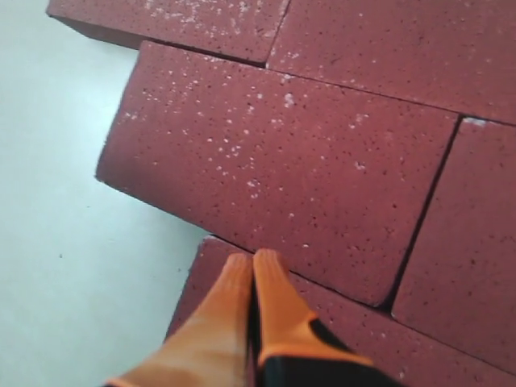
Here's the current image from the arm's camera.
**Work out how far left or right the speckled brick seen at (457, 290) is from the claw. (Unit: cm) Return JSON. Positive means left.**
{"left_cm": -10.5}

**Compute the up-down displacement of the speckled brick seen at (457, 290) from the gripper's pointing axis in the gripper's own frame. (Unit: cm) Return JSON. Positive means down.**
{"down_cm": 5.5}

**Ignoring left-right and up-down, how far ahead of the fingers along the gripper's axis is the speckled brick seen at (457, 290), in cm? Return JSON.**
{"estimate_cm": 7.0}

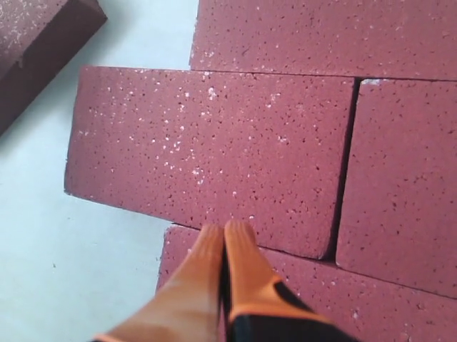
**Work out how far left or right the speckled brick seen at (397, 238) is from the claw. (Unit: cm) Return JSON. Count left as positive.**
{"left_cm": -10.0}

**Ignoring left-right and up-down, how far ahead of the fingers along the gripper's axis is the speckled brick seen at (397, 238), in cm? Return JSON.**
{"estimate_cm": 7.3}

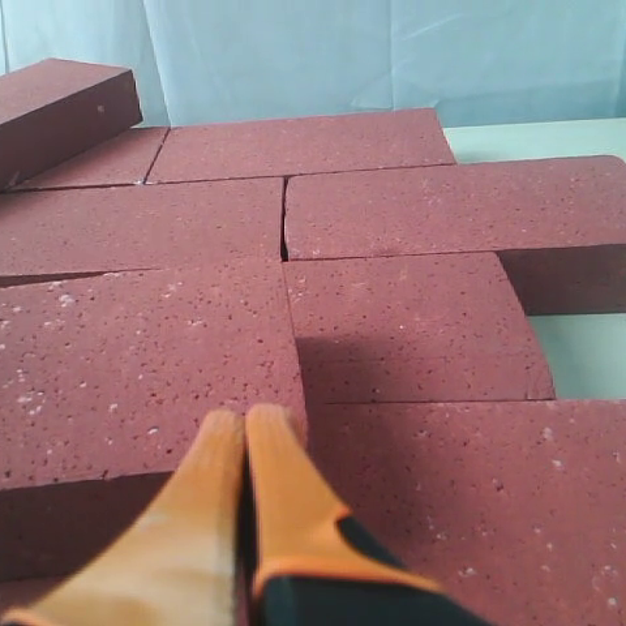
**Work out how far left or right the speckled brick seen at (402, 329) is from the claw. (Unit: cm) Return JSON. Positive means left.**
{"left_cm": -8.1}

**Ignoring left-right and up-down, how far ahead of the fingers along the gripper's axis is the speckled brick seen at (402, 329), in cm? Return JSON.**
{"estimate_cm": 19.9}

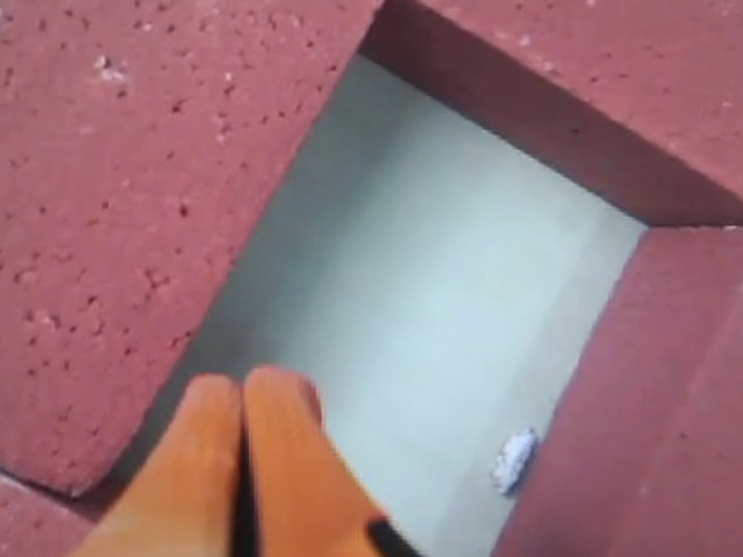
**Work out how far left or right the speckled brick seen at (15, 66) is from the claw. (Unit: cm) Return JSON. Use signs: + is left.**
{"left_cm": 4.4}

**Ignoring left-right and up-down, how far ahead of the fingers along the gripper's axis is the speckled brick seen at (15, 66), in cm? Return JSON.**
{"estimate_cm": 6.5}

